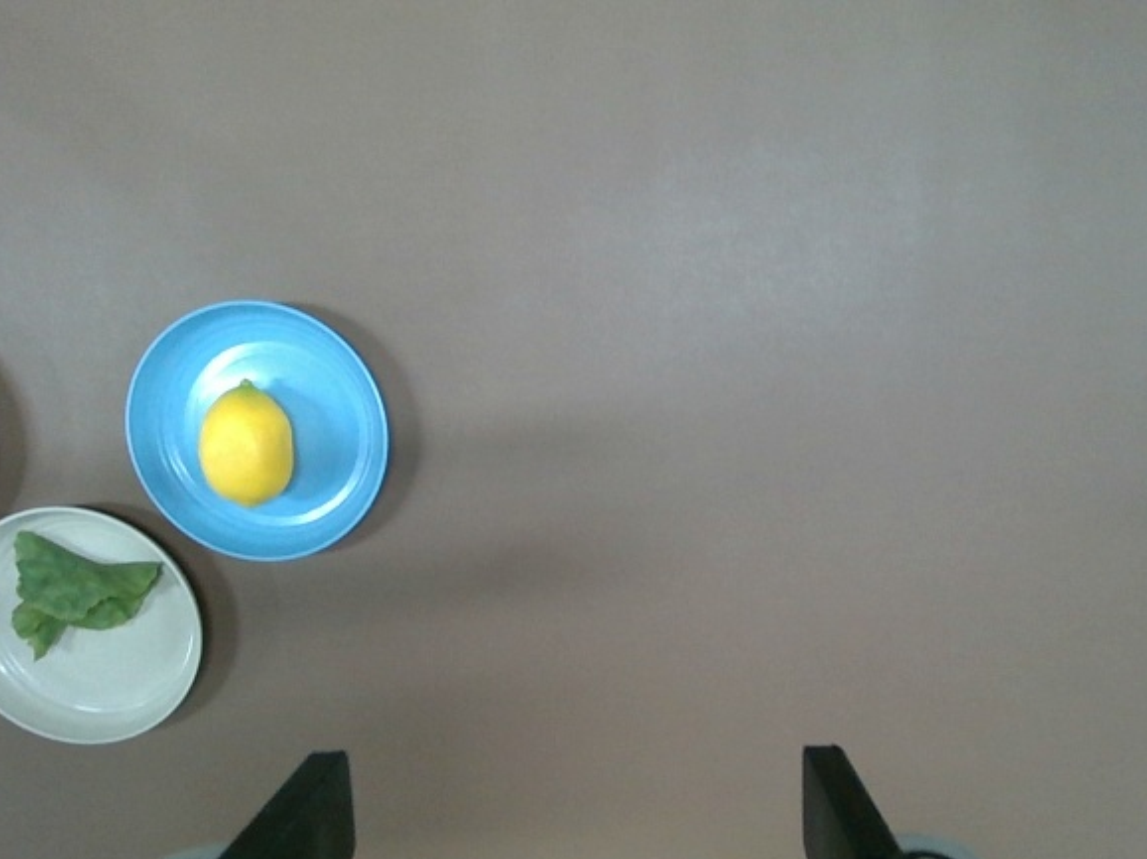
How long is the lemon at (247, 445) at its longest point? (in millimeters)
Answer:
around 90 mm
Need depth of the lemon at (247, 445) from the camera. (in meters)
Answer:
around 0.540 m
